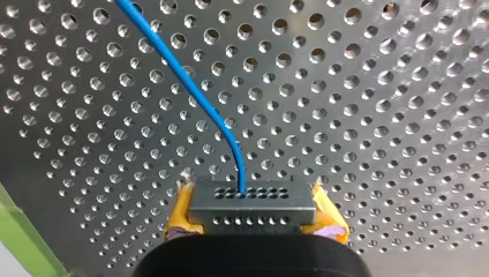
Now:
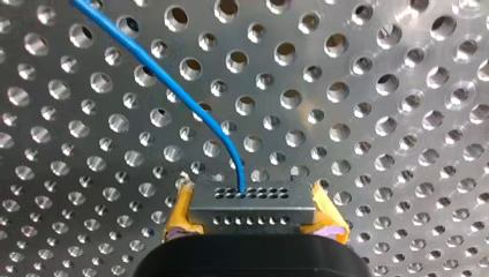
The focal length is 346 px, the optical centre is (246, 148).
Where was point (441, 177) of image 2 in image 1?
[429, 91]
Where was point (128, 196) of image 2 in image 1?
[179, 106]
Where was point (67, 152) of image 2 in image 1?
[134, 66]
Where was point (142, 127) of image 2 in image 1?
[197, 44]
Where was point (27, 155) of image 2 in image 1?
[101, 68]
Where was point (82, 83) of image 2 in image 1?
[153, 5]
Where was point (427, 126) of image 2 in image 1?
[421, 46]
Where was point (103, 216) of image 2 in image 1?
[157, 124]
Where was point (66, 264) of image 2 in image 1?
[121, 169]
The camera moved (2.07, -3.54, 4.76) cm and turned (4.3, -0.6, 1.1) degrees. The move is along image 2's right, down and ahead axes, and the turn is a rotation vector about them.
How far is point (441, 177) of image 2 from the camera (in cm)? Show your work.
In image 1: (429, 91)
Lens distortion: small
With the camera's turn undone = (429, 91) rotated by (-4.3, 0.6, -1.1) degrees = (431, 114)
Shift in y = 114 - 177 = -63 px
Pixels from centre = 114 - 148 = -34 px
Depth = (focal length * move down - pixels from centre * move ahead) / shift = (346 * (-3.54) - (-34) * 4.76) / (-63) = (-1224.84 - (-161.84)) / (-63) = -1063 / (-63) = 16.9 cm
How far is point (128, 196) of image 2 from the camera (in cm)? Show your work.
In image 1: (179, 106)
Lens distortion: small
With the camera's turn undone = (179, 106) rotated by (-4.3, 0.6, -1.1) degrees = (183, 133)
Shift in y = 133 - 196 = -63 px
Pixels from centre = 133 - 148 = -15 px
Depth = (focal length * move down - pixels from centre * move ahead) / shift = (346 * (-3.54) - (-15) * 4.76) / (-63) = (-1224.84 - (-71.4)) / (-63) = -1153.44 / (-63) = 18.3 cm
